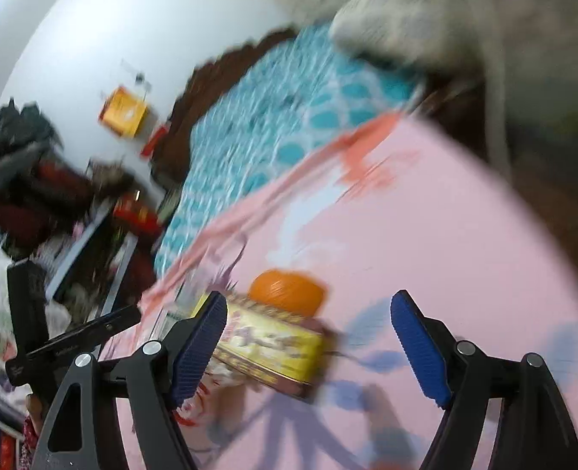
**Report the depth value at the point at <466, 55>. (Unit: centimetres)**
25.3 centimetres.

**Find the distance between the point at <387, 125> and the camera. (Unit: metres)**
0.330 metres.

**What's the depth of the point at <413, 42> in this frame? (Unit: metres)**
0.281 metres.

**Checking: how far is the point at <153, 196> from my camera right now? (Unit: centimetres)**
219.2 centimetres.

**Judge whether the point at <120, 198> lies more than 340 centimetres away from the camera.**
Nope.

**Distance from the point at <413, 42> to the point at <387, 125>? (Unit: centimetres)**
15.0 centimetres.

